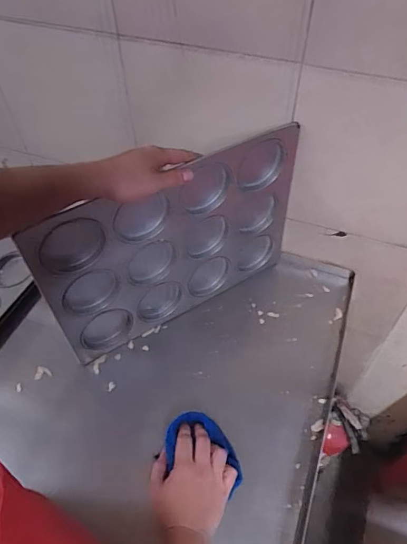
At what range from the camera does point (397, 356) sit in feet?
3.337

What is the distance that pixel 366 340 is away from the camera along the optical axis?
3.341ft

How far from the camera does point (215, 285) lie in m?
0.835

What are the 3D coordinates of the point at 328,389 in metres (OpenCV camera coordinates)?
(0.217, 0.204, 0.724)

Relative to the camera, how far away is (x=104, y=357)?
0.771 meters

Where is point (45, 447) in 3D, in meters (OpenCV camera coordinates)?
(-0.259, 0.287, 0.683)

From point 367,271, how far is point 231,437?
0.418 meters

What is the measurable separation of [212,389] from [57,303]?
1.021 feet

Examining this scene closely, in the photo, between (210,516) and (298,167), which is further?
(298,167)

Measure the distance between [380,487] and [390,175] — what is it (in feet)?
3.884

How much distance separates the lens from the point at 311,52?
0.572 m

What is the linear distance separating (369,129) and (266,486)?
1.841 ft

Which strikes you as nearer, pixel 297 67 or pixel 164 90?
pixel 297 67

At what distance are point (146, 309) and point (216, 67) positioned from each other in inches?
17.07

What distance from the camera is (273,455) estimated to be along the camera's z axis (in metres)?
0.666

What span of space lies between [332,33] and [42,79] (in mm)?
565

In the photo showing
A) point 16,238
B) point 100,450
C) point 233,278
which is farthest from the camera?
point 233,278

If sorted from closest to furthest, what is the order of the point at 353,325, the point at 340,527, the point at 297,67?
the point at 297,67, the point at 353,325, the point at 340,527

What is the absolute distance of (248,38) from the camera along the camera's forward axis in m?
0.704

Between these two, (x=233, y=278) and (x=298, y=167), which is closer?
(x=298, y=167)

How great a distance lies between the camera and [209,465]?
1.973 feet

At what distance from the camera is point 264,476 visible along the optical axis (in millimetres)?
647

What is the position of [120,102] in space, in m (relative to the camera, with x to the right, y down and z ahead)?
(-0.164, -0.334, 0.821)
